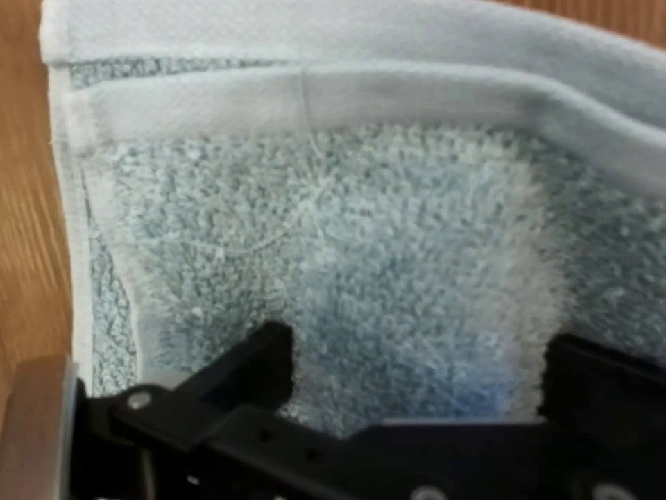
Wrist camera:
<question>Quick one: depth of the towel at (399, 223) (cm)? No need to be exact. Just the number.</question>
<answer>13</answer>
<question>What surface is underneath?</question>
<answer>It is a brown wood-grain surface.</answer>
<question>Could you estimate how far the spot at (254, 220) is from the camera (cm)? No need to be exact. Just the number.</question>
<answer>13</answer>
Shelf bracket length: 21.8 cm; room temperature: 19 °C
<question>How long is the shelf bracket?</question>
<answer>21.8 cm</answer>
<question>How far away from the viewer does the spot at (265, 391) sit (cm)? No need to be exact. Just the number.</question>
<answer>13</answer>
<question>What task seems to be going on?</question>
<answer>Folding or handling a towel</answer>
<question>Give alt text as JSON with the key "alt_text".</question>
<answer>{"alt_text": "Close-up of a folded grey-blue towel with pale edges on a wooden surface, with black gripper parts in the foreground."}</answer>
